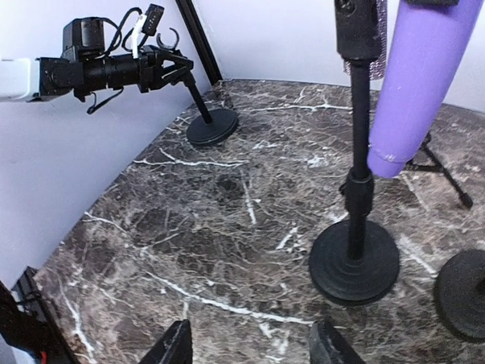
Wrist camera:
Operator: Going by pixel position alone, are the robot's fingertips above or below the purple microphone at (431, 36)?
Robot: Below.
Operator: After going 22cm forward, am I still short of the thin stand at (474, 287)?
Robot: No.
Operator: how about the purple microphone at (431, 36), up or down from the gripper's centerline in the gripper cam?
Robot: Up.
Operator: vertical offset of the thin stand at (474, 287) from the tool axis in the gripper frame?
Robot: 9.6cm down.
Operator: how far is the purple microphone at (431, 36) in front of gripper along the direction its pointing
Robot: About 3.2cm.
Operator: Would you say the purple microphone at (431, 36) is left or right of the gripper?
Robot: Right.
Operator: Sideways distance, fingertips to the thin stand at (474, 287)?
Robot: 24.0cm to the right.
